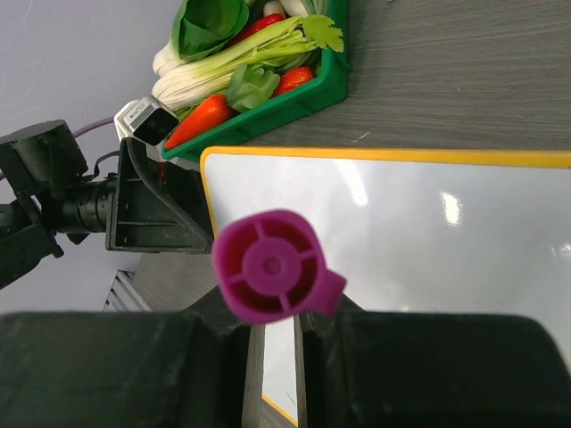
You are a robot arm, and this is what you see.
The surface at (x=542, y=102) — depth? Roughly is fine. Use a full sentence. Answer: The camera sees the surface at (x=542, y=102) at a depth of 12 inches.
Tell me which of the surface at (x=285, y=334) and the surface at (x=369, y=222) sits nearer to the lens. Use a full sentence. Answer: Between the surface at (x=369, y=222) and the surface at (x=285, y=334), the nearer to the camera turns out to be the surface at (x=369, y=222).
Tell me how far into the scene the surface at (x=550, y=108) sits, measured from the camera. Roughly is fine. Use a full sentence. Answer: Measured from the camera, the surface at (x=550, y=108) is 11 inches away.
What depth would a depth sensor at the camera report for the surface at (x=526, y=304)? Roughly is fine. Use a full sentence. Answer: The estimated depth of the surface at (x=526, y=304) from the camera is 6 inches.
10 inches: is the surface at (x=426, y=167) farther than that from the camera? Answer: No
